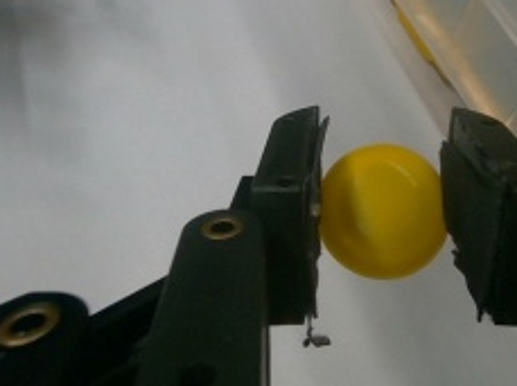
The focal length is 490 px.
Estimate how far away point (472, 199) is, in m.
0.080
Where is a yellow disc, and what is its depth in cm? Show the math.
Location: (380, 217)
Edge pixels: (383, 145), (383, 278)
Apparent span = 278 - 145 = 133 px
Actual span ≈ 2.3 cm
Depth = focal length · actual span / apparent span = 490 · 2.3 / 133 = 8.5 cm
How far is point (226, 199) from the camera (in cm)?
31.4
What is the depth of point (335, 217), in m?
0.087
